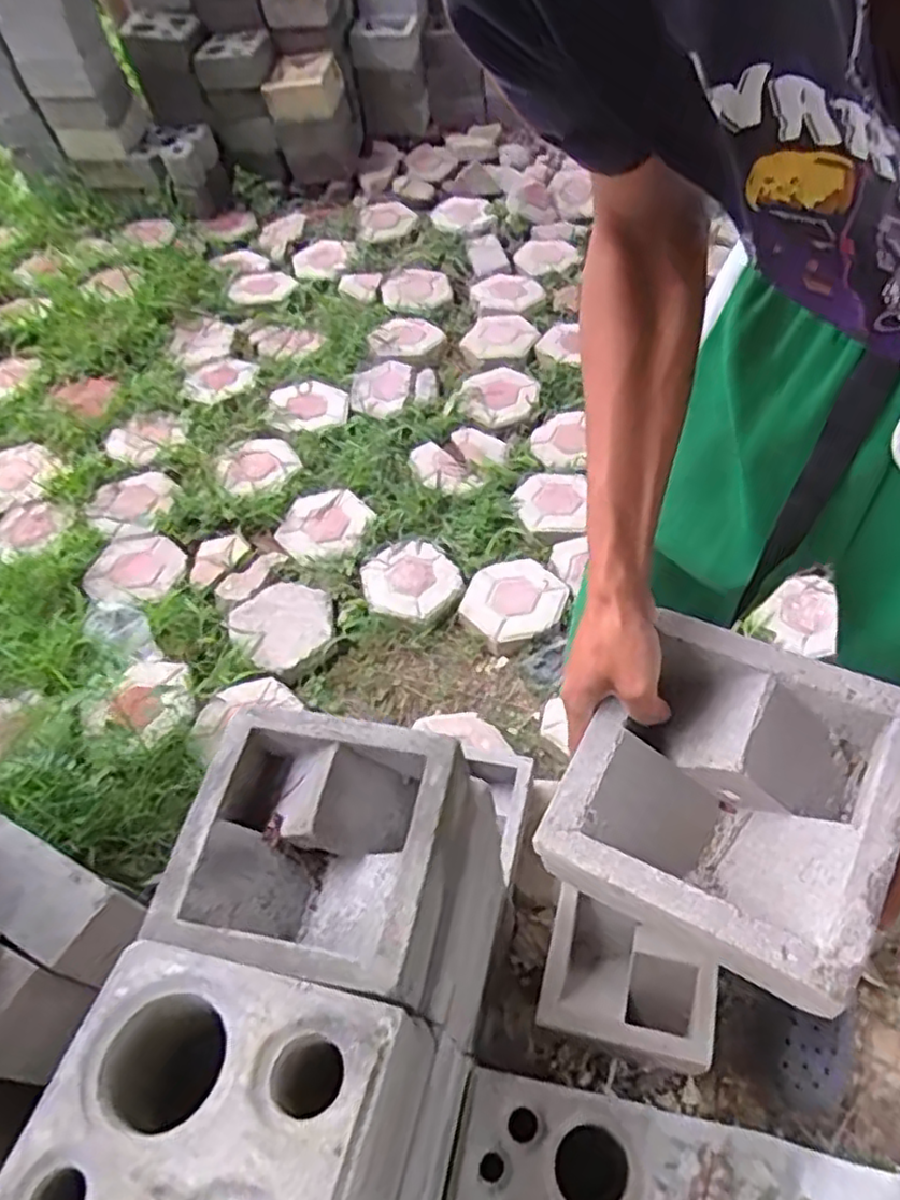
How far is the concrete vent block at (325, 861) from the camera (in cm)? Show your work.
Opposite edges: (174, 844), (443, 917)
True size ≈ 23.0 cm
Apparent size = √((443 - 174)² + (917 - 844)²) = 279 px
Focal length ≈ 740 px
Distance = focal length × true size / apparent size = 740 × 23.0 / 279 = 61.0 cm
